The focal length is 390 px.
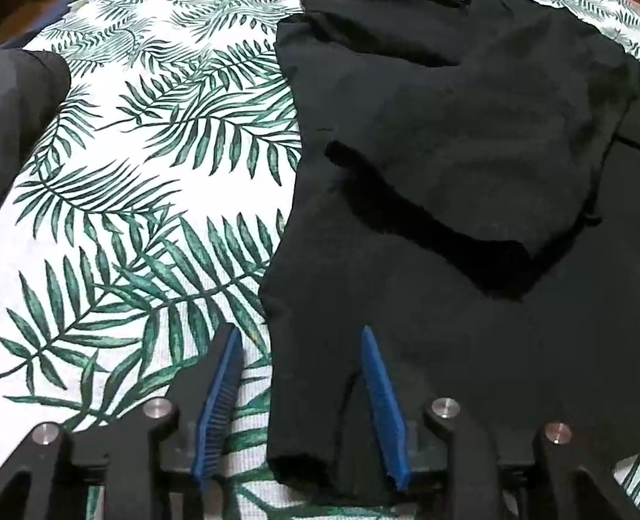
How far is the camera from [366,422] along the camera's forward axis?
3.96 inches

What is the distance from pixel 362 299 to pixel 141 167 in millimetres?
147

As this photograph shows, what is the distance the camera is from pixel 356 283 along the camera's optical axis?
134mm

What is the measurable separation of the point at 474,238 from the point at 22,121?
265 millimetres

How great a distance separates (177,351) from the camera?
11.8 cm

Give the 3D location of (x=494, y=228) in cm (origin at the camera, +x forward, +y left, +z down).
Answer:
(13.0, -6.4, -1.1)

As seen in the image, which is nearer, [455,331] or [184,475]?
[184,475]

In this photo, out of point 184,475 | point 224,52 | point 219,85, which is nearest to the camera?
point 184,475

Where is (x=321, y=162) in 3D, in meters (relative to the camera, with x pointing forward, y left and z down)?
(0.179, -0.001, -0.046)

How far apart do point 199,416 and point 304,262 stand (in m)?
0.074

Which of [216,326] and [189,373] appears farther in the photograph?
[216,326]

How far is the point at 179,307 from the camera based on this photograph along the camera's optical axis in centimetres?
13.1

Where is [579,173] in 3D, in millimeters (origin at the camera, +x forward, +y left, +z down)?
(146, -121, -38)

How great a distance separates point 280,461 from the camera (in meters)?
0.089

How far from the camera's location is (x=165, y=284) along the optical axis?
13.9cm

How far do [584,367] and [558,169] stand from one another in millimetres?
84

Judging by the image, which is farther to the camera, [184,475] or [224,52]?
[224,52]

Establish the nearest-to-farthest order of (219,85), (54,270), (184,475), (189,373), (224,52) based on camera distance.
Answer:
(184,475) < (189,373) < (54,270) < (219,85) < (224,52)

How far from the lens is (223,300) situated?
0.443 ft

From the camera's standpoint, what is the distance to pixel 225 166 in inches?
7.75

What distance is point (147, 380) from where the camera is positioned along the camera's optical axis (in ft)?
0.361

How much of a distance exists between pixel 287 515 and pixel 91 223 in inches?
6.10

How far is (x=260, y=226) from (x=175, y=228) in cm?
3.8
